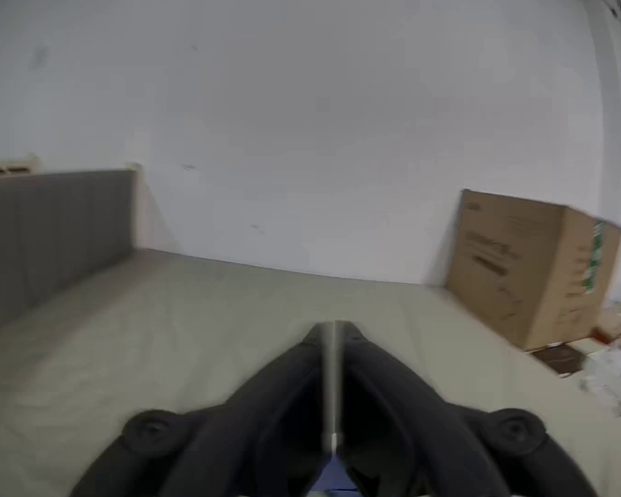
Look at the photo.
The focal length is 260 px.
1. Of the point at (475, 282) and the point at (416, 236), which sits deeper in the scene?
Options: the point at (416, 236) | the point at (475, 282)
the point at (416, 236)
2. Work out whether the point at (493, 144) or the point at (221, 13) is the more distant one.
Options: the point at (221, 13) | the point at (493, 144)
the point at (493, 144)
3. depth of the point at (383, 205)
Options: 1862 mm | 1112 mm
1112 mm
